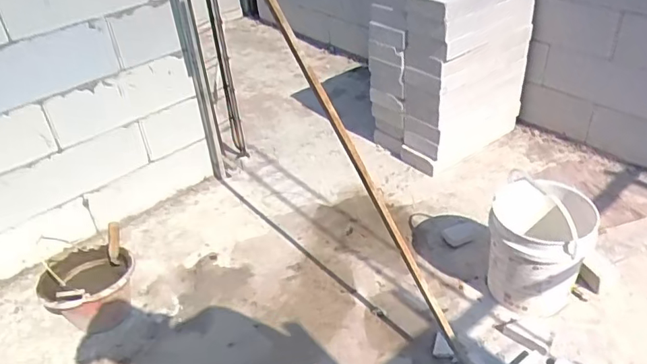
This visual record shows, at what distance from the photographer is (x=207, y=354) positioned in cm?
157.1

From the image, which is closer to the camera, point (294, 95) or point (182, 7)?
point (182, 7)

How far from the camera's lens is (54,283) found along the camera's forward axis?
151.4cm

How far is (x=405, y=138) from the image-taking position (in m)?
2.197

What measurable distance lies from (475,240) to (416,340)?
1.616 feet

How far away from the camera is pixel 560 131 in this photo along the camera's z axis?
230.4 centimetres

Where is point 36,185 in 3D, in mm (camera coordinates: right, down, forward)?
(-912, 12, 1683)

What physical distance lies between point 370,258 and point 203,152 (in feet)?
2.601

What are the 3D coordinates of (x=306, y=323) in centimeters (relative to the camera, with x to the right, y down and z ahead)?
(-5.4, 44.0, 165.3)

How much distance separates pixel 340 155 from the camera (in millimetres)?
2304

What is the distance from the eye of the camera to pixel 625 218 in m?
1.907

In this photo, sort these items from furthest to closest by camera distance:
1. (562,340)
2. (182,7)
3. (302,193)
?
(302,193)
(182,7)
(562,340)

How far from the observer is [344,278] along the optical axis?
1.827 meters

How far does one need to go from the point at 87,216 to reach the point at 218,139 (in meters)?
0.570

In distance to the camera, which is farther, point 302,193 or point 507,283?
point 302,193

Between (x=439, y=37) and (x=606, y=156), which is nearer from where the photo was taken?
(x=439, y=37)

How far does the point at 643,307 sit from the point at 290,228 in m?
1.192

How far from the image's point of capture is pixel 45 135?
5.347 ft

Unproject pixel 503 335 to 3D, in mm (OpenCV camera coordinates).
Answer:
(533, 455, 1576)

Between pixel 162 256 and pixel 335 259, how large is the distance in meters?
0.613

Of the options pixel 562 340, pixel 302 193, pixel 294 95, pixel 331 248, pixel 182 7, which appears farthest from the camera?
pixel 294 95

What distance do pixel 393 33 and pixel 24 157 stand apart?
1331 mm

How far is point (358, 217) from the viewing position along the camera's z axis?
201.6 centimetres
